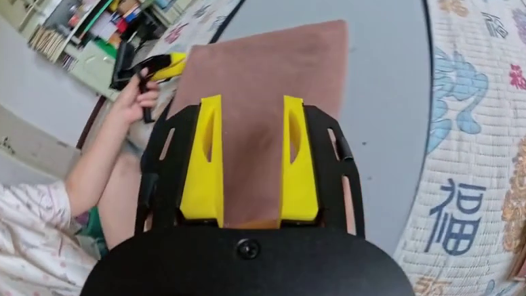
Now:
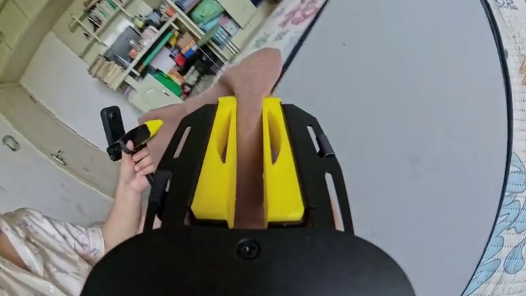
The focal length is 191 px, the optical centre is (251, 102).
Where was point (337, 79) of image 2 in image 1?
[287, 10]
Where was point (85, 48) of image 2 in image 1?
[24, 20]
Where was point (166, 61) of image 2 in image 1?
[107, 27]
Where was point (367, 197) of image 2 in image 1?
[320, 80]
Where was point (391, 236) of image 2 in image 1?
[347, 103]
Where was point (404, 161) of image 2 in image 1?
[346, 52]
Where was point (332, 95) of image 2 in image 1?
[282, 20]
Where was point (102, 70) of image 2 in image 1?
[41, 41]
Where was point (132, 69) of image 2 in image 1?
[72, 37]
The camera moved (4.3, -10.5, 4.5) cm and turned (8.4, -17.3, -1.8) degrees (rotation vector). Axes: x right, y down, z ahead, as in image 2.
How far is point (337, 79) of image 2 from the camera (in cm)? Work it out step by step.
Same point in image 1: (287, 10)
Lens distortion: too large to triangulate
Depth ≈ 34.6 cm
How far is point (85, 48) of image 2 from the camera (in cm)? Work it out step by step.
Same point in image 1: (24, 20)
Lens distortion: too large to triangulate
Depth ≈ 192.9 cm
